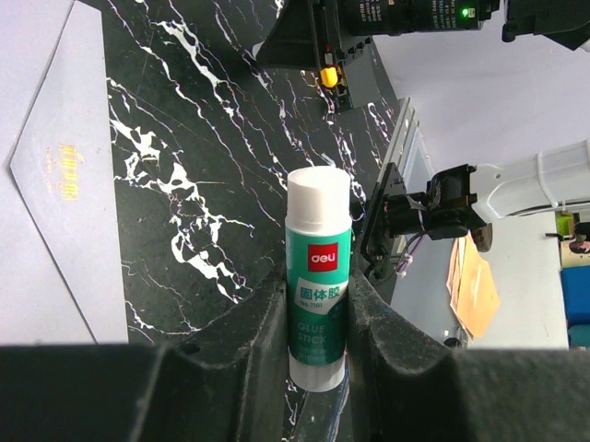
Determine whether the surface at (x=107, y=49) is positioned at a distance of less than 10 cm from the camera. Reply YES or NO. NO
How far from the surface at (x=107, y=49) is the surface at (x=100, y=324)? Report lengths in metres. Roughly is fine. 0.18 m
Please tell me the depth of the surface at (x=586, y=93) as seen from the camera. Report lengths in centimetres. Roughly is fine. 65 cm
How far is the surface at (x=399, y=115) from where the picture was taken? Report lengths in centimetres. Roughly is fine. 73 cm
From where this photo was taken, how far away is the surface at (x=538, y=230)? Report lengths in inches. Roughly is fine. 109 in
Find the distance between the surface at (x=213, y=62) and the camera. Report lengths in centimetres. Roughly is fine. 35 cm
